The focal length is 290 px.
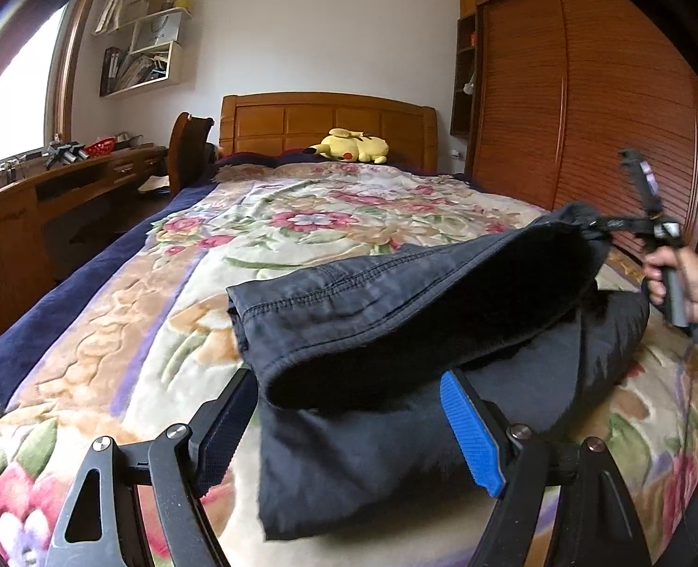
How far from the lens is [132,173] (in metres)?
1.131

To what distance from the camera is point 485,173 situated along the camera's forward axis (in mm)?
1462

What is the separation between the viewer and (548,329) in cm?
18.7

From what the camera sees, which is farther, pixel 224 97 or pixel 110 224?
pixel 224 97

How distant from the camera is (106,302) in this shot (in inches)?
11.61

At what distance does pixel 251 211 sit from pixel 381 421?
0.677m

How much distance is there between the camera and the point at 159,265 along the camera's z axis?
0.399m

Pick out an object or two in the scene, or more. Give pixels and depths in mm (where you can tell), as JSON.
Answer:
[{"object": "bed", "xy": [309, 211], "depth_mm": 718}, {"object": "dark garment", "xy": [402, 323]}]

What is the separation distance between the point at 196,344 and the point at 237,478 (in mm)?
152

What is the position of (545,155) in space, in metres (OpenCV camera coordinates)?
(0.897, -0.605, 1.002)

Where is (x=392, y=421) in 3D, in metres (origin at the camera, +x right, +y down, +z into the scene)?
(0.023, 0.071, 0.137)

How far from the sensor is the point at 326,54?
56.34 inches

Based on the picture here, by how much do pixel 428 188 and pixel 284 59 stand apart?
1.270 m

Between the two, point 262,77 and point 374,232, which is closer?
point 374,232

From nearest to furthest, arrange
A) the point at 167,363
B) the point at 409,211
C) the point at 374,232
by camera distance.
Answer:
the point at 167,363
the point at 374,232
the point at 409,211

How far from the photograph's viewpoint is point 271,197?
84.4cm

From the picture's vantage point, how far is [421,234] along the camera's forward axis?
0.622 metres

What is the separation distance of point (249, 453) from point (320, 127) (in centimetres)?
178.9
